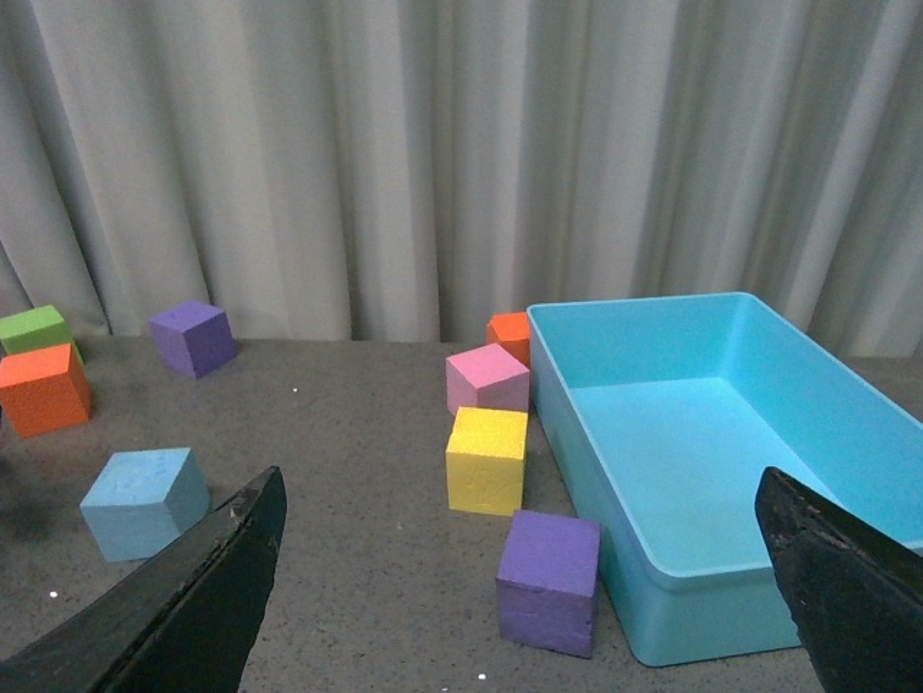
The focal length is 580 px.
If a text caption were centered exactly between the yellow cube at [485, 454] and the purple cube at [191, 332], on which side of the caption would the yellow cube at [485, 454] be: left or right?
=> right
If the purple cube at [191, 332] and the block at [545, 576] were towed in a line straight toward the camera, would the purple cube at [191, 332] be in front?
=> no
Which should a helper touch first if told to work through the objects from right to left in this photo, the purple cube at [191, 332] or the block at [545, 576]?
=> the block
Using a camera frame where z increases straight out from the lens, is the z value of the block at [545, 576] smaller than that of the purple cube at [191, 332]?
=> yes
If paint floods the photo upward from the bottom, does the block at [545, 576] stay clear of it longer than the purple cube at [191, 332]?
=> no
